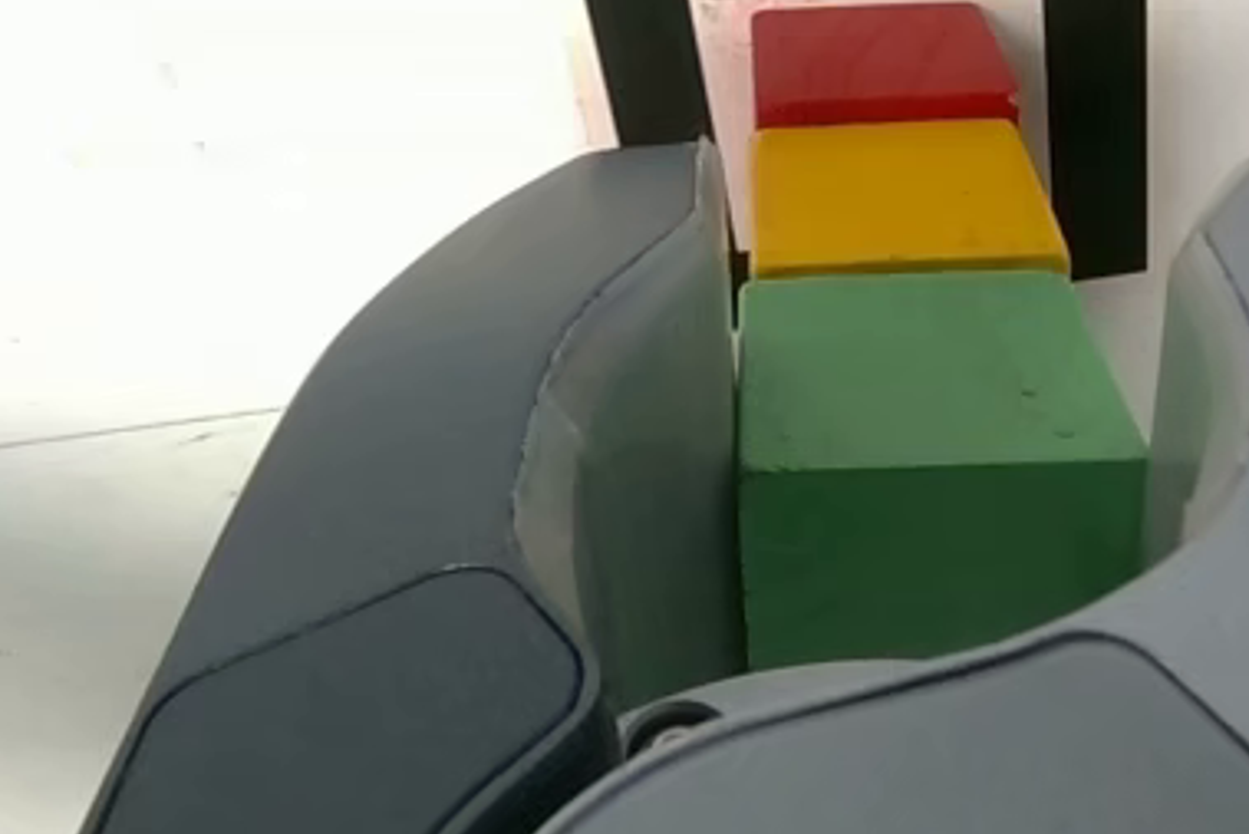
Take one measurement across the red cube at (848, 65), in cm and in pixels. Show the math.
True size ~ 4.1 cm
Opposite edges: (751, 69), (1011, 59)
Apparent size = sqrt((1011 - 751)**2 + (69 - 59)**2) = 260 px
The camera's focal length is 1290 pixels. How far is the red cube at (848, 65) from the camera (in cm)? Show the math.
Distance = focal length * true size / apparent size = 1290 * 4.1 / 260 = 20.3 cm
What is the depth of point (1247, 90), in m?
0.235
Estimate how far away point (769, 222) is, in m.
0.168
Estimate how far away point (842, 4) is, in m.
0.227
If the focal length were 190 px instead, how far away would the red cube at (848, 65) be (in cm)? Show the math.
Distance = focal length * true size / apparent size = 190 * 4.1 / 260 = 3.0 cm
